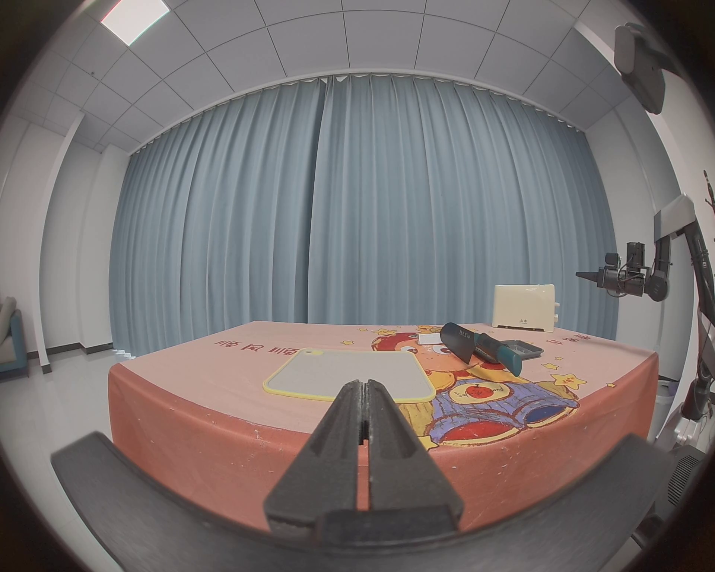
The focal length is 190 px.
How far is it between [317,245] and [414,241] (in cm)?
62.8

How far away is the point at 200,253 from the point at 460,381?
184.0cm

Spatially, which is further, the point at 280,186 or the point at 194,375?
the point at 280,186

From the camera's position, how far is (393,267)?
1.214 meters

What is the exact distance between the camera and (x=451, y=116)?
3.918 ft

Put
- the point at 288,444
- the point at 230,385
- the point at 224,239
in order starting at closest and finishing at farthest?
the point at 288,444 → the point at 230,385 → the point at 224,239

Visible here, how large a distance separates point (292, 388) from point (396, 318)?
1.020m

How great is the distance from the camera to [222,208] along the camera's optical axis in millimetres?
1305

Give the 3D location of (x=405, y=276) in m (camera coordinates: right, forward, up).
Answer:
(0.304, 1.201, 0.053)

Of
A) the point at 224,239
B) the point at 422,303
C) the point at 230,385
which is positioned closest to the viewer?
the point at 230,385

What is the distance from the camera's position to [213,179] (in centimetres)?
132.1

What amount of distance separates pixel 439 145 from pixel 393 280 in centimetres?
112.3

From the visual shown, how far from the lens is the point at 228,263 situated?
1296 mm

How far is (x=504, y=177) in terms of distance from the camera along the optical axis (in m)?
1.144

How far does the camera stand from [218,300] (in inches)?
51.58

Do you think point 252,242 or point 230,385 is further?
point 252,242

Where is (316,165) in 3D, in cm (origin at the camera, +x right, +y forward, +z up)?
(-28.6, 122.2, 84.0)

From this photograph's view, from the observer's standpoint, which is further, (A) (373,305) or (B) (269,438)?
(A) (373,305)

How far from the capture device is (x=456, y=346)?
378 mm

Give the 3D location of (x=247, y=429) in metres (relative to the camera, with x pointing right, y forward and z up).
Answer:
(-0.117, 0.159, -0.154)

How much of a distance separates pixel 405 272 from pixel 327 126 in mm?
1280

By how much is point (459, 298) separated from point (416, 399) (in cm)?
112.5

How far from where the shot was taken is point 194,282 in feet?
4.351
